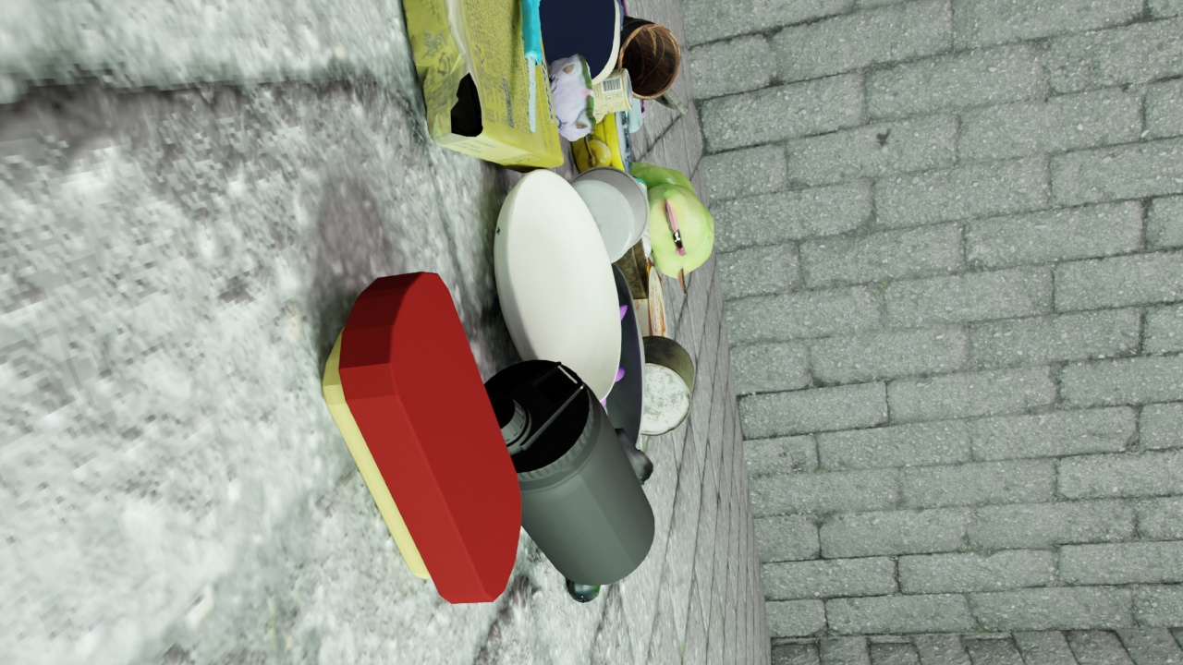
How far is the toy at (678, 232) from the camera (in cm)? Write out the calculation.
Edge pixels: (654, 164), (683, 288)
True span across the line of sight ~ 16.4 cm
Apparent span = sqrt((683 - 654)**2 + (288 - 164)**2) = 127 px
Focal length ~ 850 px
Depth = focal length * true span / apparent span = 850 * 16.4 / 127 = 109.8 cm
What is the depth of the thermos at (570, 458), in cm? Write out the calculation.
Edge pixels: (523, 361), (611, 583)
True span across the line of sight ~ 15.8 cm
Apparent span = sqrt((611 - 523)**2 + (583 - 361)**2) = 239 px
Depth = focal length * true span / apparent span = 850 * 15.8 / 239 = 56.2 cm
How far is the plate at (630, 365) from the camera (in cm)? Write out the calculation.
Edge pixels: (621, 270), (618, 428)
True span across the line of sight ~ 15.1 cm
Apparent span = sqrt((621 - 618)**2 + (428 - 270)**2) = 158 px
Depth = focal length * true span / apparent span = 850 * 15.1 / 158 = 81.2 cm
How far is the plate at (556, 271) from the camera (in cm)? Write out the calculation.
Edge pixels: (557, 174), (596, 395)
True span across the line of sight ~ 17.1 cm
Apparent span = sqrt((596 - 557)**2 + (395 - 174)**2) = 224 px
Depth = focal length * true span / apparent span = 850 * 17.1 / 224 = 64.9 cm
